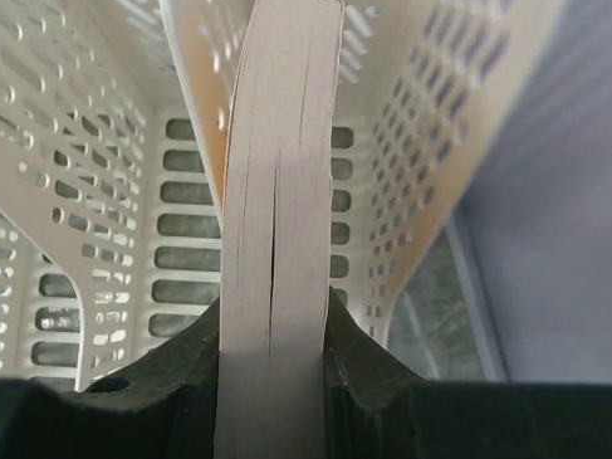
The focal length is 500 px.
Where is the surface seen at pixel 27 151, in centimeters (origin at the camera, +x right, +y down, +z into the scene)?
(-10.8, -3.0, 18.8)

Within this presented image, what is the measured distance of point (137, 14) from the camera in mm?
248

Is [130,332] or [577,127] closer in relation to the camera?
[577,127]

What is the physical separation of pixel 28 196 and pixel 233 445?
0.147 metres

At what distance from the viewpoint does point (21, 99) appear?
7.20 inches

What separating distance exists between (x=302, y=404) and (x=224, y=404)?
0.61 inches

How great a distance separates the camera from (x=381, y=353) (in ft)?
0.298

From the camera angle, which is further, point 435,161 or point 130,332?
point 130,332

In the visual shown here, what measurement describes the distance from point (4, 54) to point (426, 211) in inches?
6.67

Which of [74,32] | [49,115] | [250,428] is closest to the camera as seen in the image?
[250,428]

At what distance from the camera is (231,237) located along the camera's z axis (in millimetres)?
101

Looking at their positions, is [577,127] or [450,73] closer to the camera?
[450,73]

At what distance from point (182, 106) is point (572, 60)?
24.8 centimetres

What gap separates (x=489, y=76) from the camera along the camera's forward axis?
14.4cm

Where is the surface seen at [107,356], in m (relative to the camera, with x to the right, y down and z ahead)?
(-0.118, 0.075, 0.289)

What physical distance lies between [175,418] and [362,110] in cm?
31.1

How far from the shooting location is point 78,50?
0.759 ft

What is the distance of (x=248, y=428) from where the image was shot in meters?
0.095

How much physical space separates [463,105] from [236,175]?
0.312ft

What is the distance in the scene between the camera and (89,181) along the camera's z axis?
0.831 ft

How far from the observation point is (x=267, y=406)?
9.6 centimetres

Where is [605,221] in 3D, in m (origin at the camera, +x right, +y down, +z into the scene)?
(0.145, -0.004, 0.241)

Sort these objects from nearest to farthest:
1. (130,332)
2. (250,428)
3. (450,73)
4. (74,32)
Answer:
(250,428) → (450,73) → (74,32) → (130,332)
